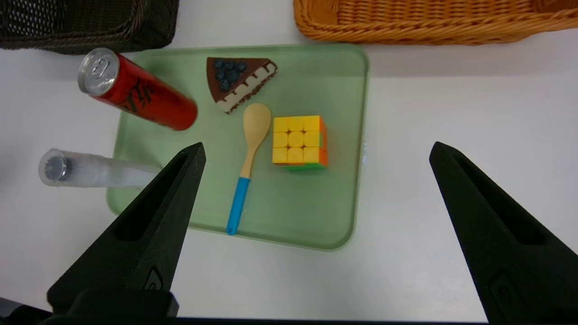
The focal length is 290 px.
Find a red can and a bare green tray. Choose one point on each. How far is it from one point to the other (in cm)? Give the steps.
Red can: at (115, 80), depth ≈ 30.3 cm
Bare green tray: at (300, 202), depth ≈ 38.1 cm
Gap in the image plane ≈ 23.8 cm
Depth gap = 38.1 − 30.3 = 7.8 cm
Total distance = √(gap in the image plane² + depth gap²) = √(23.8² + 7.8²) = 25.0 cm
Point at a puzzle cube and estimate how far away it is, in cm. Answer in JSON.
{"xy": [300, 132], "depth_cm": 33.7}
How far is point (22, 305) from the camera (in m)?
0.512
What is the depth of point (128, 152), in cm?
46.5
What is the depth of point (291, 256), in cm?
37.7
